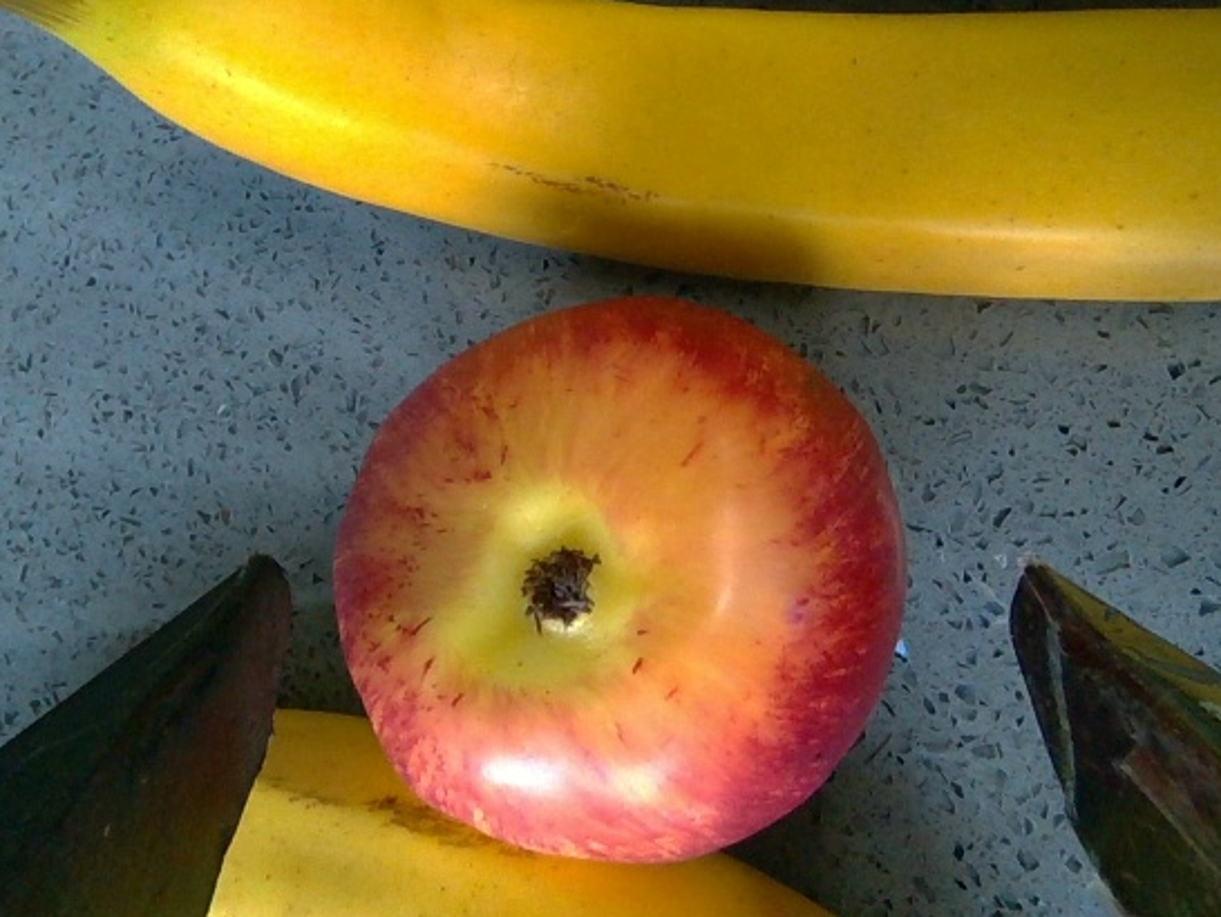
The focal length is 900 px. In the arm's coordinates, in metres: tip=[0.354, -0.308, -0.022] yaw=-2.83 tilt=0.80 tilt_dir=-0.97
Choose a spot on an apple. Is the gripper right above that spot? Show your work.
Apple: at (618, 558)
Spot straight below the gripper: (636, 590)
Error right in the picture ≈ 0.001 m
Error up in the picture ≈ 0.003 m
Picture right, in the arm's axes = (cos(yaw), sin(yaw)) = (cos(-2.83), sin(-2.83)) = (-0.952, -0.307)
Picture up, in the arm's axes = (-sin(yaw), cos(yaw)) = (0.307, -0.952)
Move = error right × picture right + error up × picture up = 0.001 × (-0.952, -0.307) + 0.003 × (0.307, -0.952) = (0.000, -0.003) m
Target = tip + move = (0.354, -0.308) + (0.000, -0.003) = (0.354, -0.311) m
Distance to move = √(0.000² + (-0.003)²) = 0.003 m
Lined up (within 0.02 m)? 0.003 < 0.02, so yes
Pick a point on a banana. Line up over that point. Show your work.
Banana: at (1061, 155)
Spot straight below the gripper: (636, 590)
Error right in the picture ≈ 0.051 m
Error up in the picture ≈ 0.053 m
Picture right, in the arm's axes = (cos(yaw), sin(yaw)) = (cos(-2.83), sin(-2.83)) = (-0.952, -0.307)
Picture up, in the arm's axes = (-sin(yaw), cos(yaw)) = (0.307, -0.952)
Move = error right × picture right + error up × picture up = 0.051 × (-0.952, -0.307) + 0.053 × (0.307, -0.952) = (-0.032, -0.066) m
Target = tip + move = (0.354, -0.308) + (-0.032, -0.066) = (0.322, -0.374) m
Distance to move = √((-0.032)² + (-0.066)²) = 0.073 m
Lined up to begin with (within 0.02 m)? 0.073 ≥ 0.02, so no
